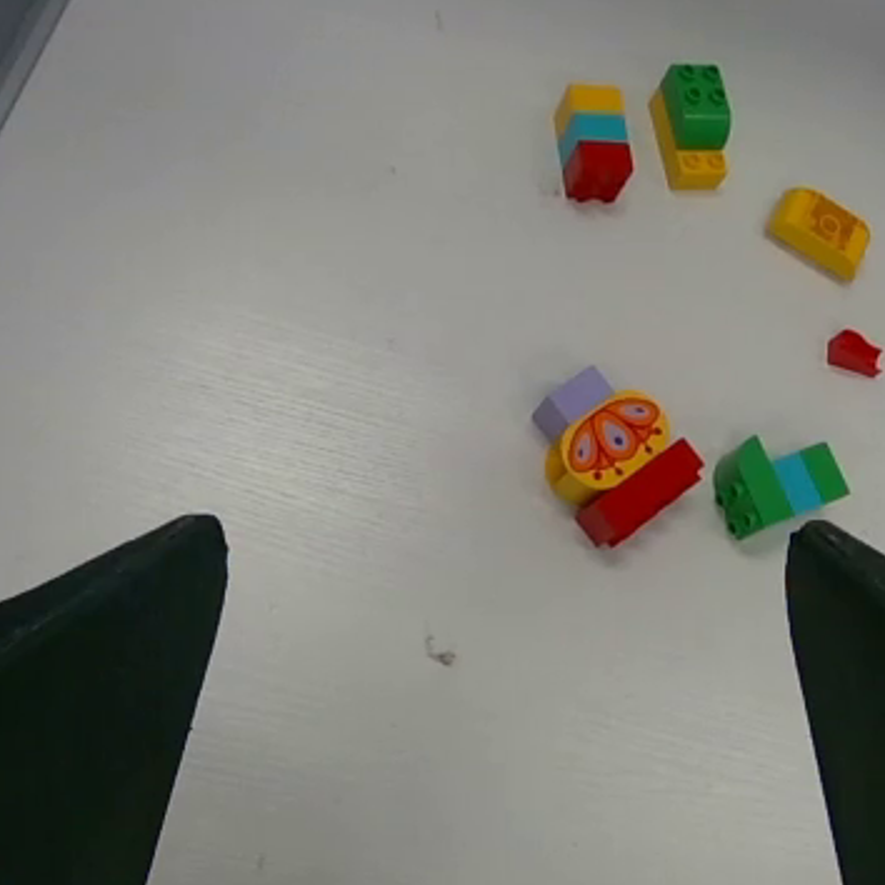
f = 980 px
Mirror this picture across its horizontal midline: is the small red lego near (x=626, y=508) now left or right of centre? right
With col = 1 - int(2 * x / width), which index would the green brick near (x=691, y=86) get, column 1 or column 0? column 0
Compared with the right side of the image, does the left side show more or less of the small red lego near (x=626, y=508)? less
